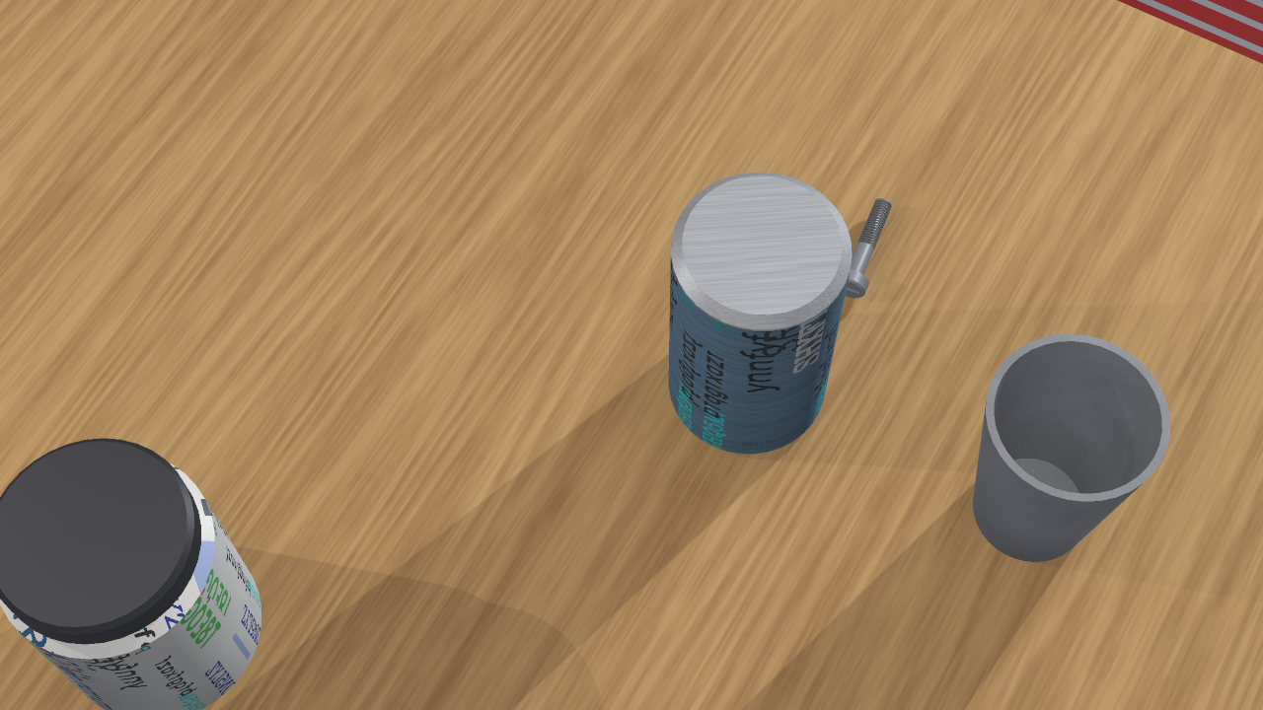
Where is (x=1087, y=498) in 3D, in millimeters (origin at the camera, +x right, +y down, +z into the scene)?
(162, 51, 640)

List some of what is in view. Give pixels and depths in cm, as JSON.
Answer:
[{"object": "bolt", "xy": [866, 248], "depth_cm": 77.8}, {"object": "can", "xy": [755, 310], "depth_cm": 64.1}]

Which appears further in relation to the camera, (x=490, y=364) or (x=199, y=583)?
(x=490, y=364)

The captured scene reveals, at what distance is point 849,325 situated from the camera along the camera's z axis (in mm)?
775

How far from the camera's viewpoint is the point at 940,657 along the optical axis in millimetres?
710

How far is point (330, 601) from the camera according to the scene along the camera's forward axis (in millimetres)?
723

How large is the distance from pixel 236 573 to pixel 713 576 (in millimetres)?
189

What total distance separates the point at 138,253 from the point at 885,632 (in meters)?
0.36

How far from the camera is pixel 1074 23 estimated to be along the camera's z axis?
2.766 ft

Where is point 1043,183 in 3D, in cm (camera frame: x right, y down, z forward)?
(18.4, -7.6, 80.5)

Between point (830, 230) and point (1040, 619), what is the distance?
0.611ft

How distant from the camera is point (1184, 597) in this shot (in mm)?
720

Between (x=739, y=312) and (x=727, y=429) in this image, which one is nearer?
(x=739, y=312)

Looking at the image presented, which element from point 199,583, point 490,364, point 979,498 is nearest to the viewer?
point 199,583

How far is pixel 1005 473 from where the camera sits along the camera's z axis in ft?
2.15

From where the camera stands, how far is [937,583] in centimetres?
72.4

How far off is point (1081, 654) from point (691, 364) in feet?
0.63

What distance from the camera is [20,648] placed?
2.349ft
